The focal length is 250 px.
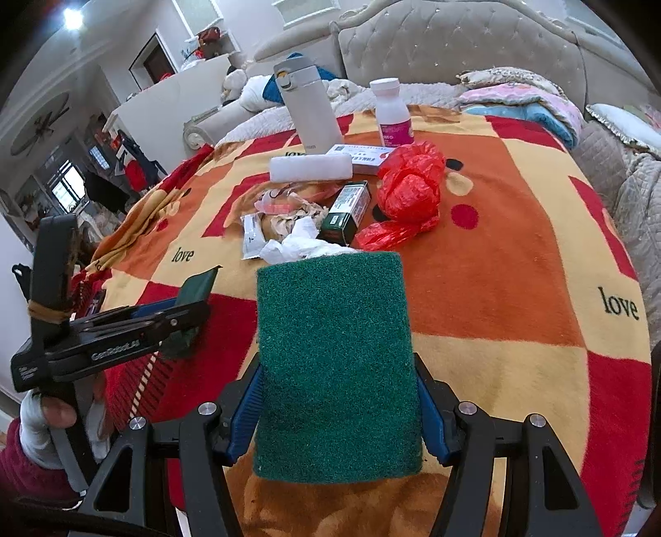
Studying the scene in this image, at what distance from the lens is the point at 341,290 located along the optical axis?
0.108 meters

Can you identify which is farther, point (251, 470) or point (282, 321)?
point (251, 470)

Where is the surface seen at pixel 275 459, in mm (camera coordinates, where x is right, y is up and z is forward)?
(-24, -70, 89)

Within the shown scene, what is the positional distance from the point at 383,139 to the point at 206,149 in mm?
567

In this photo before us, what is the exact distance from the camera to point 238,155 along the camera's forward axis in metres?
0.519

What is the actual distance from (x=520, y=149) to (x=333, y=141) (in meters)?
0.284

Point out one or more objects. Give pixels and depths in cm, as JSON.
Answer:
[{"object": "packet", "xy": [198, 285], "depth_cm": 20.9}, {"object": "small green box", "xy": [347, 211], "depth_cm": 22.6}, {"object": "green scouring sponge", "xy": [335, 363], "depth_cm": 9.9}]

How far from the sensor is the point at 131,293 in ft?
1.077

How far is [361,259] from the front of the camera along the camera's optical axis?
0.111 meters

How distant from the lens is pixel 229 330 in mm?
213

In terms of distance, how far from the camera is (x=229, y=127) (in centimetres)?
138.4

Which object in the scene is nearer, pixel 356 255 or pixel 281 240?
pixel 356 255

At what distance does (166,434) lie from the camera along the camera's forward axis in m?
0.061

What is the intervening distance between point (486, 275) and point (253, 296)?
198 millimetres

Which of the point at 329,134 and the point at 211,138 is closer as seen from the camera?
the point at 329,134

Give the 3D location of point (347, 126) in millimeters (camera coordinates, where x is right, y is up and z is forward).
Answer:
(29, 326, 420)

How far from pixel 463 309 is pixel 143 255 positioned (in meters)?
0.502

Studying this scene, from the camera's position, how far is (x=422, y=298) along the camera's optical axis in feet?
0.573
